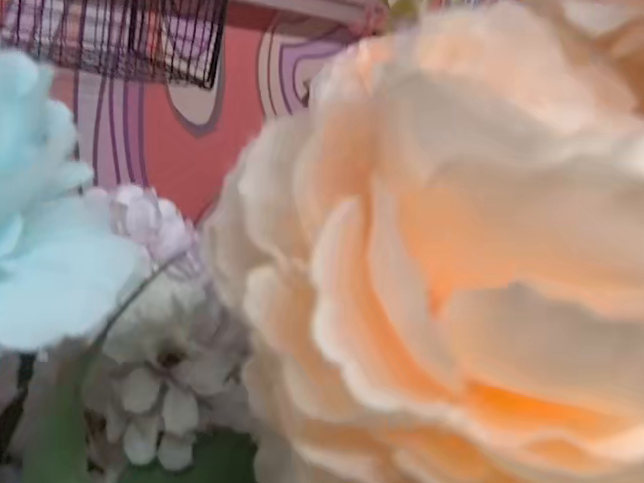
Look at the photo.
Given 11 centimeters, is the spot at [41, 247] nearer the camera than that? True or false?
Answer:
True.
When you look at this picture and think about how far things are from the camera, which would you say is nearer, the spot at [115, 33] or the spot at [617, 236]? Reply in plain English.
Answer:
Of the spot at [115, 33] and the spot at [617, 236], the lower depth value goes to the spot at [617, 236].
Need the farther of the spot at [212, 104] and the spot at [479, 221] from the camera. Reply in plain English.
Answer:
Of the spot at [212, 104] and the spot at [479, 221], the more distant from the viewpoint is the spot at [212, 104].
How far is the spot at [103, 300] from me, looking through this camera? Reply in plain English.
Answer:
The distance from the camera to the spot at [103, 300] is 8.3 centimeters.
What's the range from the camera to the spot at [4, 135]? Reply in plain English.
Answer:
In this image, the depth of the spot at [4, 135] is roughly 7.9 centimeters.
What's the length of the vector from the spot at [41, 247] to the spot at [212, 104]? Reply in plain English.
Answer:
Taking depth into account, the spot at [41, 247] and the spot at [212, 104] are 62.2 centimeters apart.
Now find how far the spot at [115, 33] is from the spot at [4, 135]. Reply in plain English.
Answer:
The straight-line distance between the spot at [4, 135] and the spot at [115, 33] is 57.0 centimeters.
